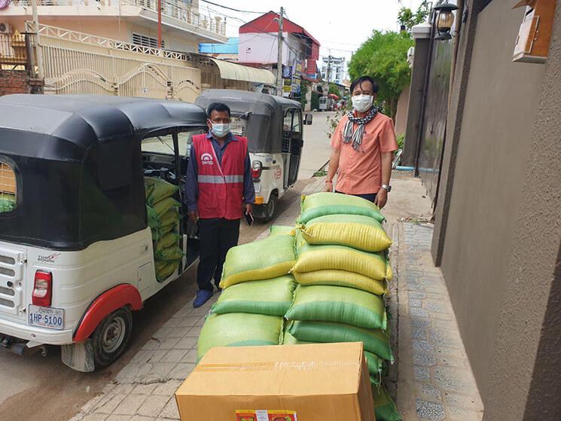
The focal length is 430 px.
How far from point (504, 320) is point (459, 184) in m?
2.18

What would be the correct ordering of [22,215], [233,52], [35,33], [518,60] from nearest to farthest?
[518,60]
[22,215]
[35,33]
[233,52]

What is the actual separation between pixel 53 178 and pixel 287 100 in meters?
6.00

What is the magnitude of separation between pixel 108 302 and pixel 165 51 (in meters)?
20.3

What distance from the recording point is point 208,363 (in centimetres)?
192

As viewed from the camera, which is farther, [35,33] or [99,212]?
[35,33]

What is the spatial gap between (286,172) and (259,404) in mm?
6966

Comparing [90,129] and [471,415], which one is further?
[90,129]

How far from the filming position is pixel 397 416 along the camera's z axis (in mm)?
2307

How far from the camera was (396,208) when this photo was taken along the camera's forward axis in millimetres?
7371

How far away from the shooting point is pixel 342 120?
400 cm

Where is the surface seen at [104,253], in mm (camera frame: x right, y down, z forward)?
(-1267, 309, 3092)

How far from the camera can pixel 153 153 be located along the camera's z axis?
5.27 m

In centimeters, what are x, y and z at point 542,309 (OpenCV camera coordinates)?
(96, 36, 157)

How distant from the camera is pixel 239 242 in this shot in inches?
259

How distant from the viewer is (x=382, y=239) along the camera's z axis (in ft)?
8.50

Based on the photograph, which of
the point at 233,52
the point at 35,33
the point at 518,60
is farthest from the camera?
the point at 233,52

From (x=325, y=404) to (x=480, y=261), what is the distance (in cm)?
175

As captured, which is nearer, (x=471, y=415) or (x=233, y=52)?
(x=471, y=415)

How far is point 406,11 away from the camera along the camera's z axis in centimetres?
1580

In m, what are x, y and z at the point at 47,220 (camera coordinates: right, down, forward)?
(-1.51, 0.06, 2.79)

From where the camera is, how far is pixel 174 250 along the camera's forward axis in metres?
4.14

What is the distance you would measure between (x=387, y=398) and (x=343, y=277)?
0.69m
